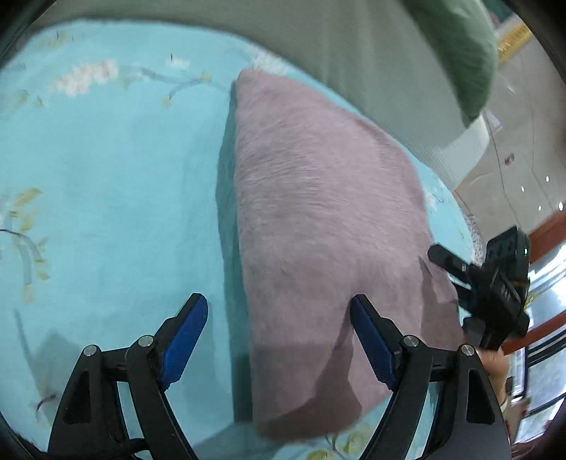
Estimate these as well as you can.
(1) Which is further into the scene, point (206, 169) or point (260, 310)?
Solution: Point (206, 169).
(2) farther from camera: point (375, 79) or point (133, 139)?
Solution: Point (375, 79).
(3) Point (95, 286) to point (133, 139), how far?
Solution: 10.7 cm.
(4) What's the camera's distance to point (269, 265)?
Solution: 11.1 cm.
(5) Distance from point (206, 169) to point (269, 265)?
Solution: 8.9 cm.
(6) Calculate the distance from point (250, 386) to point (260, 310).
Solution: 5.1 cm.
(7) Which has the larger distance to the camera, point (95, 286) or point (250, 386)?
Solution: Point (250, 386).
